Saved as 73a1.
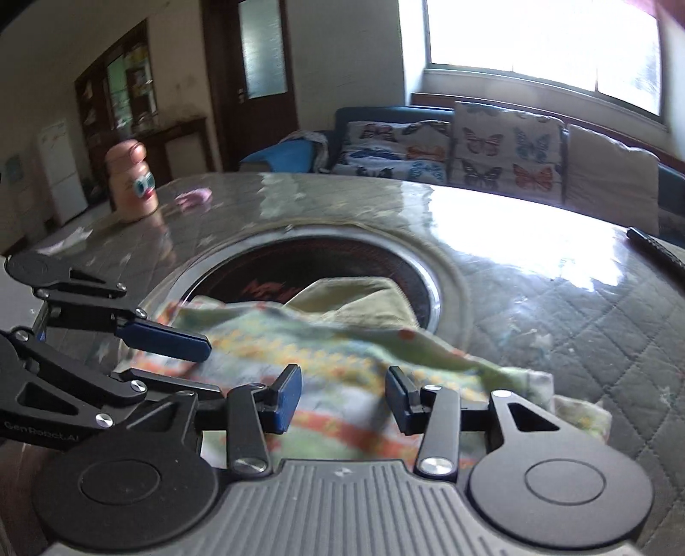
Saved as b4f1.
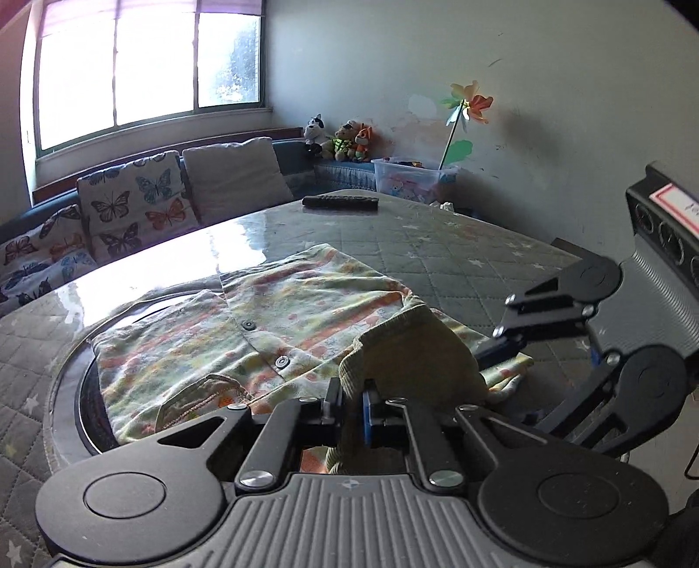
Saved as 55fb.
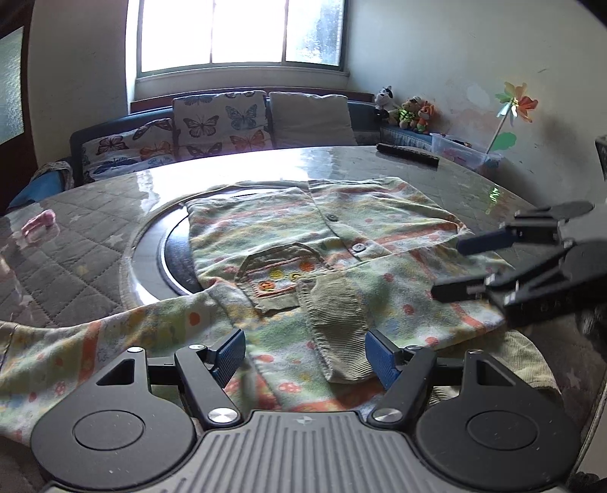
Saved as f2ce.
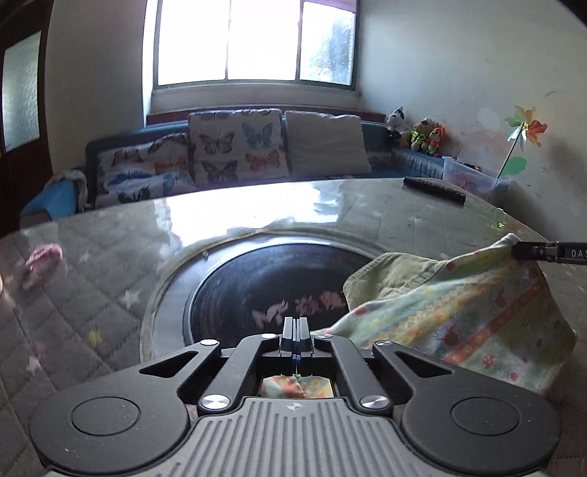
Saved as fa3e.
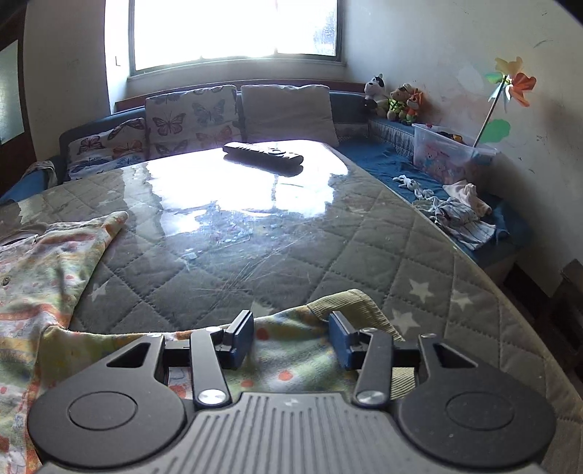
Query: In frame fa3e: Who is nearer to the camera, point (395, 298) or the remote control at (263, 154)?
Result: Point (395, 298)
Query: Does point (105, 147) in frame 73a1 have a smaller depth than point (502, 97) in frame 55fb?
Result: No
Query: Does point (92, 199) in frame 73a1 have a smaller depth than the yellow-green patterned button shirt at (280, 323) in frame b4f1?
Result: No
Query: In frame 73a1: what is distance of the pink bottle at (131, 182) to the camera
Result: 0.454 m
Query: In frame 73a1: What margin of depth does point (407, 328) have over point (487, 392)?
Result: 0.033 m
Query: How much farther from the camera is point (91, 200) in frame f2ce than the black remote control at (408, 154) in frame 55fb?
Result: 0.589 m
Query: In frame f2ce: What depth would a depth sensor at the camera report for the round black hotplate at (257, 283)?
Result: 0.281 m
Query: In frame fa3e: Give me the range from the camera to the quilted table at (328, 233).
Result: 0.264 m
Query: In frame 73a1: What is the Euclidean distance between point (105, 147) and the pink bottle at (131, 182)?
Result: 4.496 m
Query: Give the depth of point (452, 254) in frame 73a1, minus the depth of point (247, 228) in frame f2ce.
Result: -0.060 m
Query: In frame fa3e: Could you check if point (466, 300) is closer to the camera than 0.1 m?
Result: No
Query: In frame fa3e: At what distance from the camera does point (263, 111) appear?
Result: 1.553 m
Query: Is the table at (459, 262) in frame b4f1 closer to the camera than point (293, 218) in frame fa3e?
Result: No
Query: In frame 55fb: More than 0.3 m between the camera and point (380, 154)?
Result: Yes
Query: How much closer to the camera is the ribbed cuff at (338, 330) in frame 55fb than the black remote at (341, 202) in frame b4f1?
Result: 0.486 m
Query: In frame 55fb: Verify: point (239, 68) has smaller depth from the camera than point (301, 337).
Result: No
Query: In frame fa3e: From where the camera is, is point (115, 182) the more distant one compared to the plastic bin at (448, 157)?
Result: No
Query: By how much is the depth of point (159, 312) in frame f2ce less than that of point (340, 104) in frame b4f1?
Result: 1.770 m
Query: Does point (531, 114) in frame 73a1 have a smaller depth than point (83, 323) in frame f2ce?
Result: No
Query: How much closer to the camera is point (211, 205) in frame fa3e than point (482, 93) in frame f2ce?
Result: 0.972 m
